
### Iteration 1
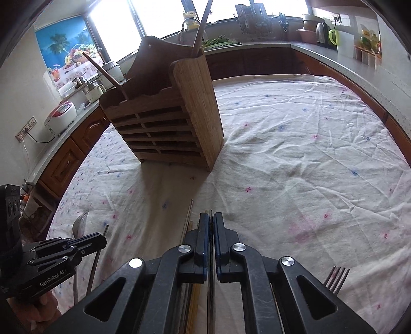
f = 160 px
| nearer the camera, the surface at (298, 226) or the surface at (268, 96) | The surface at (298, 226). |
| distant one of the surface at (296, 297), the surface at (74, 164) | The surface at (74, 164). |

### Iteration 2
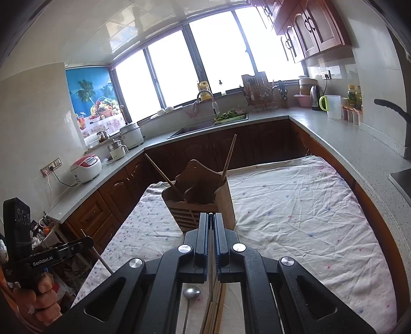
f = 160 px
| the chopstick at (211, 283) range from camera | 266 millimeters. |

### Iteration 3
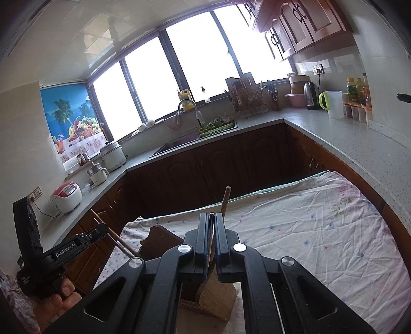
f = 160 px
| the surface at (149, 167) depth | 1304 millimeters. |
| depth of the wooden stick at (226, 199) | 139 millimeters. |
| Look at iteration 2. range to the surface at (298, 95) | 1248 millimeters. |
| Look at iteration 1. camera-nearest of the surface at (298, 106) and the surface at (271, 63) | The surface at (298, 106). |
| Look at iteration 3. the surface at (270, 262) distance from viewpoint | 69 millimeters. |
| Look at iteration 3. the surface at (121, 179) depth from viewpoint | 1283 millimeters. |
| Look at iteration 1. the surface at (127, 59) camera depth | 1361 millimeters. |
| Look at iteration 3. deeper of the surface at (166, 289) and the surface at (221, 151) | The surface at (221, 151). |
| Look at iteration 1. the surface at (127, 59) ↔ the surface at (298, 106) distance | 2086 millimeters. |
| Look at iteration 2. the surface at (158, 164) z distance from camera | 1610 millimeters. |
